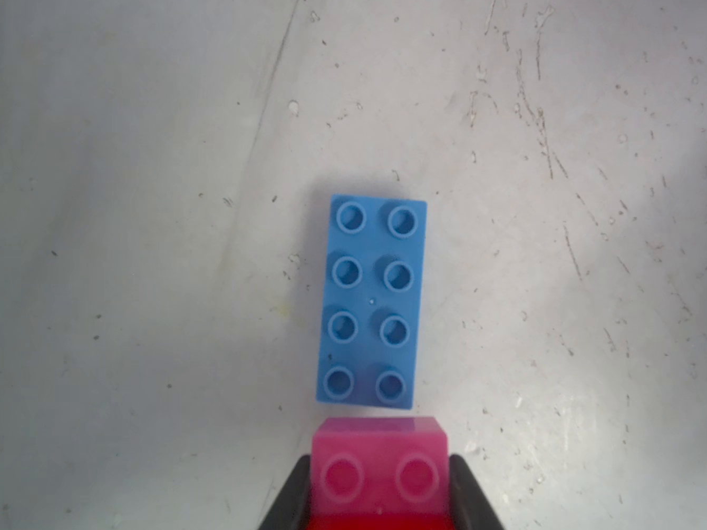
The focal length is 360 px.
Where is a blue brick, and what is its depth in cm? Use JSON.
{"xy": [376, 228], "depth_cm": 11.4}
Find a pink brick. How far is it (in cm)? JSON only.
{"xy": [379, 460], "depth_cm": 8.5}
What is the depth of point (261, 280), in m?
0.133
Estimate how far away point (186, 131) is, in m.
0.134
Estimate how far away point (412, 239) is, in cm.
11.4
